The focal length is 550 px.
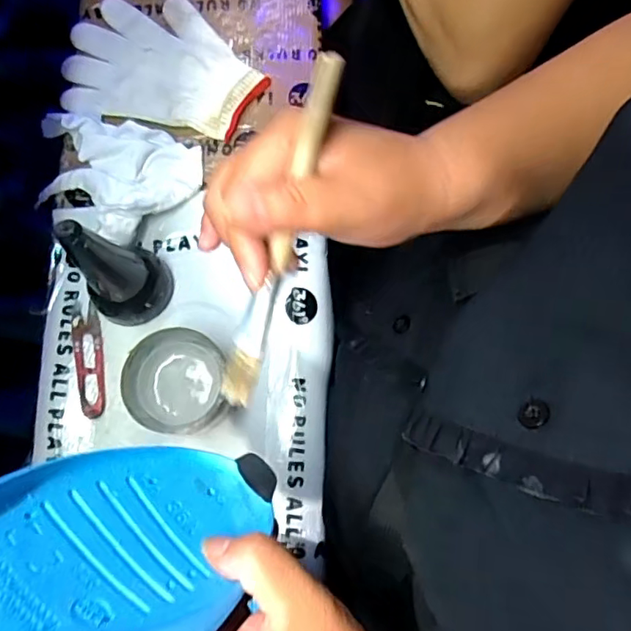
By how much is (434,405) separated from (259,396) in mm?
265

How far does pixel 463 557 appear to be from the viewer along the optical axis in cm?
22.5

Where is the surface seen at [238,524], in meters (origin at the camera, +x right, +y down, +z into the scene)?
(-0.038, 0.104, 0.274)

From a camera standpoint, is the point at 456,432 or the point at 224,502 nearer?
the point at 456,432

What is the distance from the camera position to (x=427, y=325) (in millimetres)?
322

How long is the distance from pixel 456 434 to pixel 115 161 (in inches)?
16.85

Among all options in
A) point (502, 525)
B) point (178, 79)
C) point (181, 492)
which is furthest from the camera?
point (178, 79)

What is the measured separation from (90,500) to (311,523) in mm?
251

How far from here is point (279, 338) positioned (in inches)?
19.32

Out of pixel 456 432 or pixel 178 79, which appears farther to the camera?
pixel 178 79

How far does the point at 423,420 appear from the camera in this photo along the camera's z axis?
9.69 inches

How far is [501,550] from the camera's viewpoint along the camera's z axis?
0.678ft

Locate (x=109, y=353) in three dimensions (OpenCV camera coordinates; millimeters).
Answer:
(-180, 33, 484)

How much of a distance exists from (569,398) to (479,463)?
0.04 metres

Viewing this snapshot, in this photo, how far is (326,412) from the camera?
47.4 cm

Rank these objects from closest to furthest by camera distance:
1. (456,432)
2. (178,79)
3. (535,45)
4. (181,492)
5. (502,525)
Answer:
(502,525) → (456,432) → (181,492) → (535,45) → (178,79)

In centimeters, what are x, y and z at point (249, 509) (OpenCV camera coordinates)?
(-3.4, 10.0, 28.3)

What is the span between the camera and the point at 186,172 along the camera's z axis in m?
0.53

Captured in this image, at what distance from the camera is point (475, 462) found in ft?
0.71

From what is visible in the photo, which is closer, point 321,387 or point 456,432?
point 456,432

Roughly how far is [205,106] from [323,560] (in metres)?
0.43

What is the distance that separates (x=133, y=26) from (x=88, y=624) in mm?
560

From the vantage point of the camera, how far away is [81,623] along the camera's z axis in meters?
0.19
